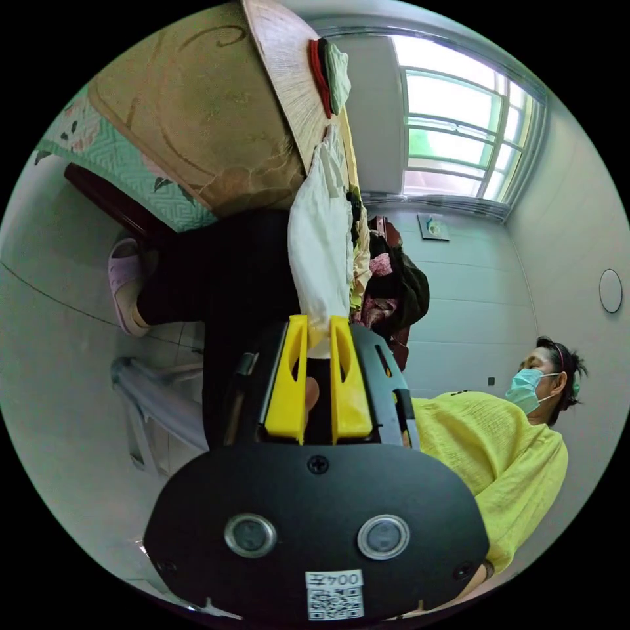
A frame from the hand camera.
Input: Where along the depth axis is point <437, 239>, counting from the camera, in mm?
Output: 2156 millimetres
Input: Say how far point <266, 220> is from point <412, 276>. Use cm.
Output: 119.0 centimetres
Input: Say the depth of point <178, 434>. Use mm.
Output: 264 millimetres
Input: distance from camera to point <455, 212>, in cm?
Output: 211.9 centimetres
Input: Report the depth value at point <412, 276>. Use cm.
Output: 115.5 centimetres
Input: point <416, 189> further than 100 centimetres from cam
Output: yes
